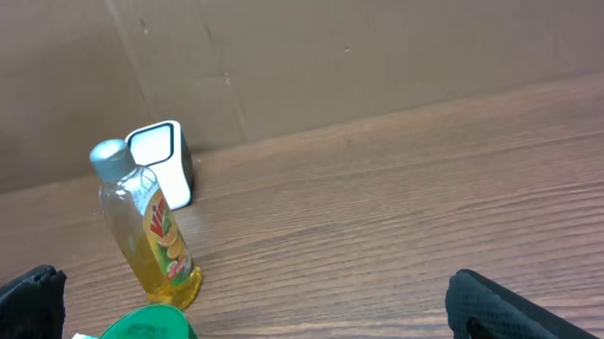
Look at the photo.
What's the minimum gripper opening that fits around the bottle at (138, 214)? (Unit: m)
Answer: Roughly 0.05 m
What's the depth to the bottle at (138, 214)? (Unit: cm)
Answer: Roughly 31 cm
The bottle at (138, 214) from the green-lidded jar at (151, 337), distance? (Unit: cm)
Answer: Roughly 11 cm
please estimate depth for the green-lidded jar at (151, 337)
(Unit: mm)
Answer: Roughly 226 mm
